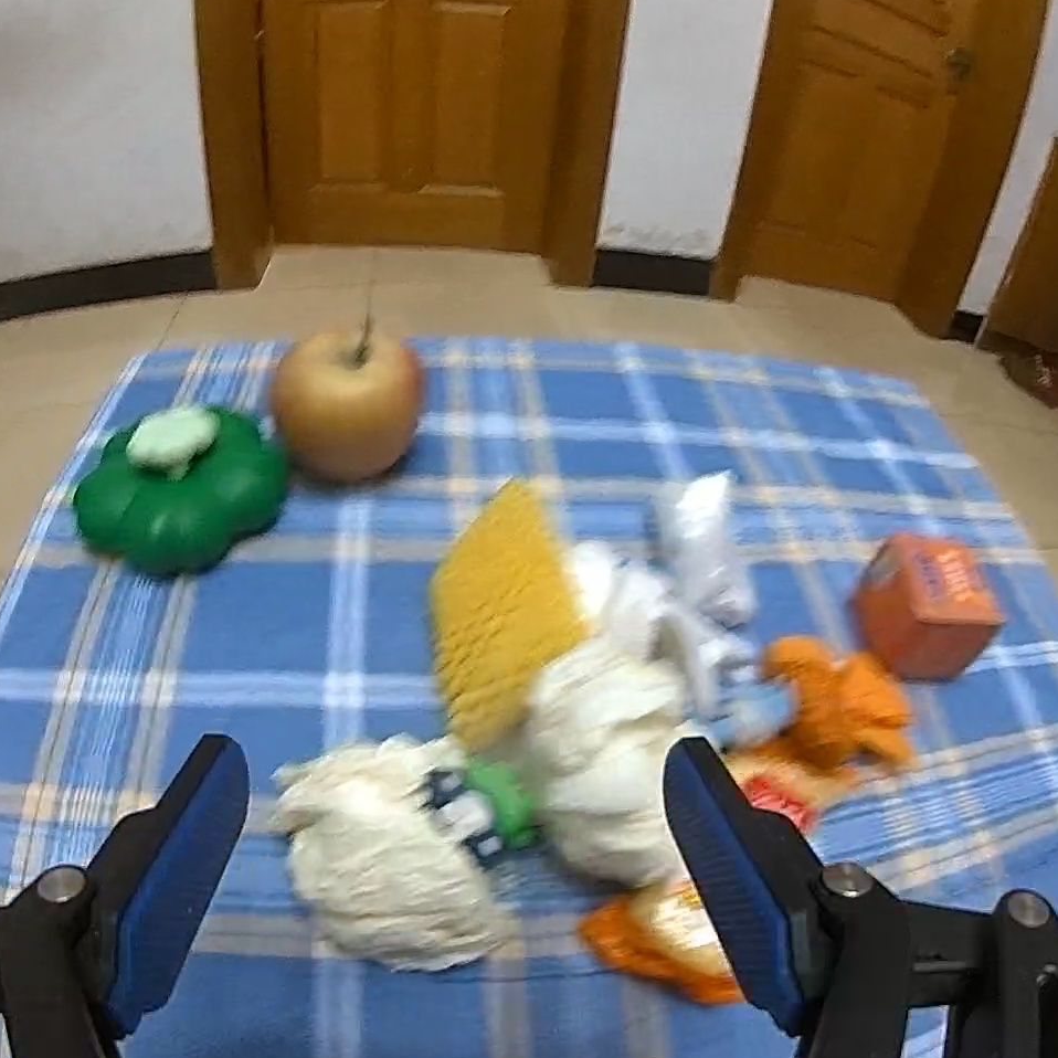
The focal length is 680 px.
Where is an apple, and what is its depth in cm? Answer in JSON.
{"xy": [347, 418], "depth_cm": 26.7}
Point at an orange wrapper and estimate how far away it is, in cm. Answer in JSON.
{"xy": [842, 705], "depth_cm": 19.9}
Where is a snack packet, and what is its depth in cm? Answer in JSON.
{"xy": [665, 942], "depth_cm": 15.6}
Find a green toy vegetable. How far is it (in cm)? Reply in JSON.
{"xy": [184, 500], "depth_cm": 25.4}
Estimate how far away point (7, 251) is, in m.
1.393
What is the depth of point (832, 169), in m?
1.602
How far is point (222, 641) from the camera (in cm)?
24.0
